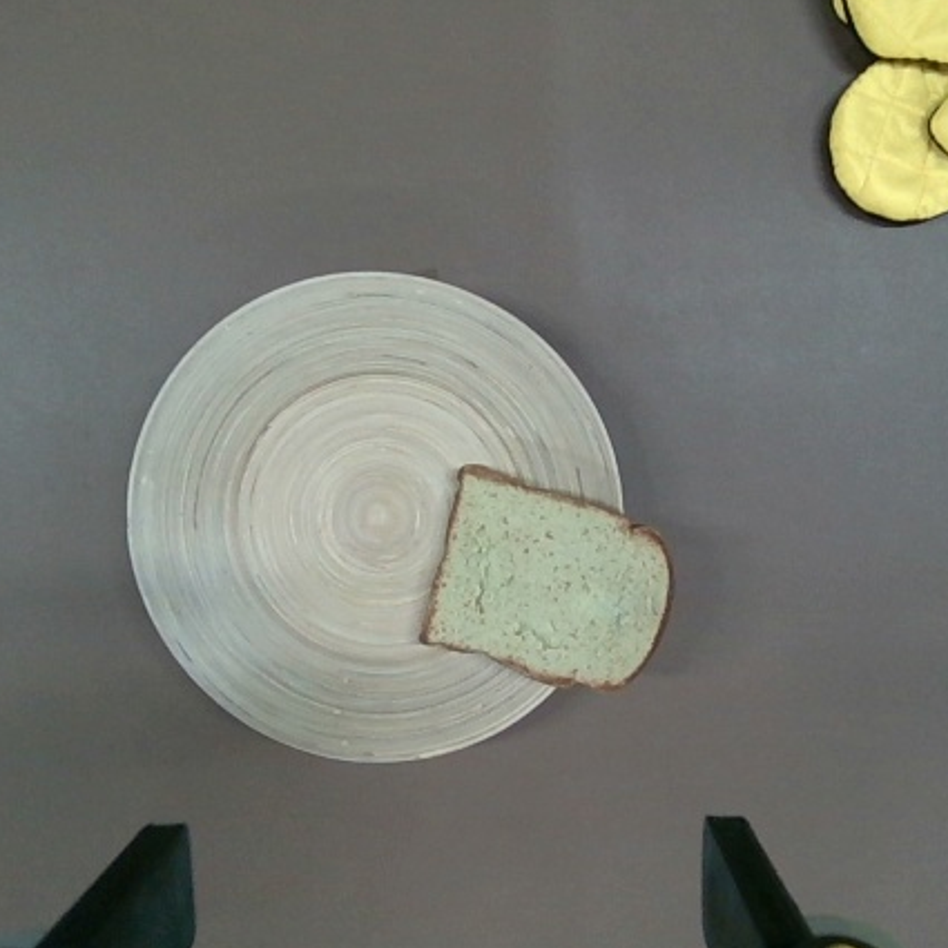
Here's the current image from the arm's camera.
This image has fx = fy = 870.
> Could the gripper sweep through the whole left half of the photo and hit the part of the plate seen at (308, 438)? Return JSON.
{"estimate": "yes"}
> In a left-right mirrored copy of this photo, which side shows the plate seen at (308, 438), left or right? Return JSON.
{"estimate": "right"}
